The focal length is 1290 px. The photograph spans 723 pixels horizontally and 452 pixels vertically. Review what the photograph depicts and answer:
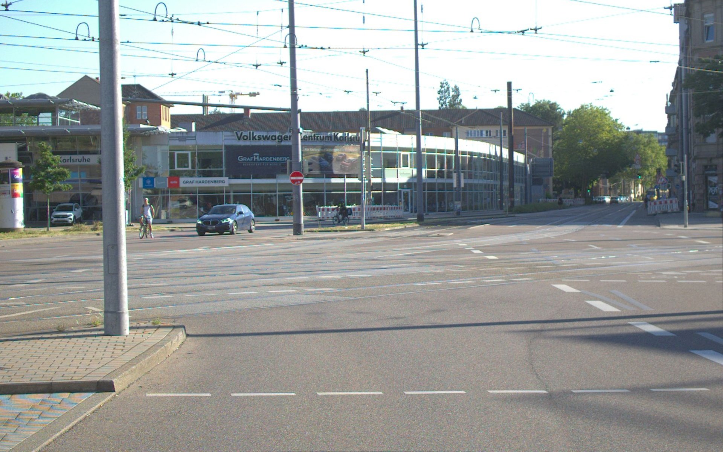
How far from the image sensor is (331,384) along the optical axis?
11211 mm

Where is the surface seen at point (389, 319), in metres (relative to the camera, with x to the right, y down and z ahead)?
(0.40, 1.28, 16.84)

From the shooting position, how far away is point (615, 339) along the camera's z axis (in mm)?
14942

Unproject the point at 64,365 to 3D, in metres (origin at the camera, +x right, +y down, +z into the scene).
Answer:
(-2.57, 1.24, 11.24)

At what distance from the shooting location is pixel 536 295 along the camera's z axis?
2024 cm

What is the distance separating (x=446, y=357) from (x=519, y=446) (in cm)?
492

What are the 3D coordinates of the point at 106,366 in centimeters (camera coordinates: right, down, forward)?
(-220, 125, 1124)

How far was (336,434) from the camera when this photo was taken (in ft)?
28.5

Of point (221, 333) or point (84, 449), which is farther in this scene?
point (221, 333)

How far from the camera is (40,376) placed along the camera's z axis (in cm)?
1063

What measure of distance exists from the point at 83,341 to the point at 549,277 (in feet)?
42.2

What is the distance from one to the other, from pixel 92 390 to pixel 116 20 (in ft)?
15.8

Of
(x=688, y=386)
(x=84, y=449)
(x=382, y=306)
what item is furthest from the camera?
(x=382, y=306)

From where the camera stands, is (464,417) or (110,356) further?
(110,356)

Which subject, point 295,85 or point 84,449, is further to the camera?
point 295,85

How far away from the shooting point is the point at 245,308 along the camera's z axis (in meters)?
18.2

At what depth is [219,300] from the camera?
19750 millimetres

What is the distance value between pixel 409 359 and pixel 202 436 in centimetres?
455

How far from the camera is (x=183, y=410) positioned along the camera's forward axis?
31.7ft

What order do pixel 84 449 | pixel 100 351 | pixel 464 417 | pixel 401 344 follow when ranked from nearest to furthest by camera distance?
1. pixel 84 449
2. pixel 464 417
3. pixel 100 351
4. pixel 401 344

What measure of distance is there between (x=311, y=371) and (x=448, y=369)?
1306mm

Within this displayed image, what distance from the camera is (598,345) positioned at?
14347mm

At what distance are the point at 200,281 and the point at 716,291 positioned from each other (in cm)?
946
